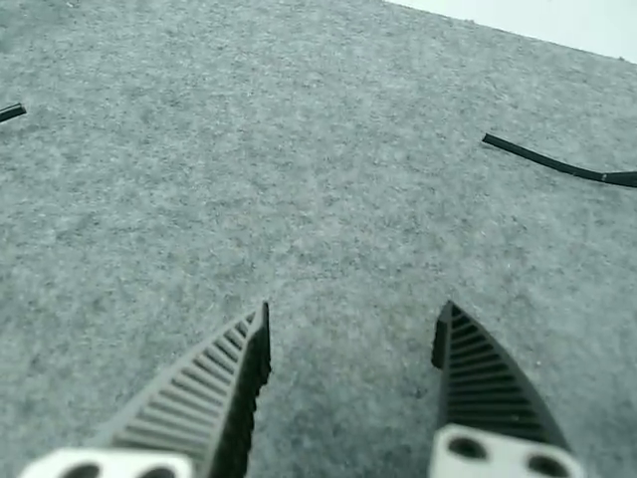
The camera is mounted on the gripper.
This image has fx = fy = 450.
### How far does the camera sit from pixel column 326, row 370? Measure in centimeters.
14.1 centimeters or so.

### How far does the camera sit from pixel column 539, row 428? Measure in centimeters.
7.8 centimeters or so.

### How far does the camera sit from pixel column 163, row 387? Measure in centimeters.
9.0 centimeters or so.

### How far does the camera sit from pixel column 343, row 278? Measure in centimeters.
15.9 centimeters or so.

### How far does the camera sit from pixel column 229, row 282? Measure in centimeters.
16.0 centimeters or so.

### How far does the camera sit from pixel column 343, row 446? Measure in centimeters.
13.0 centimeters or so.

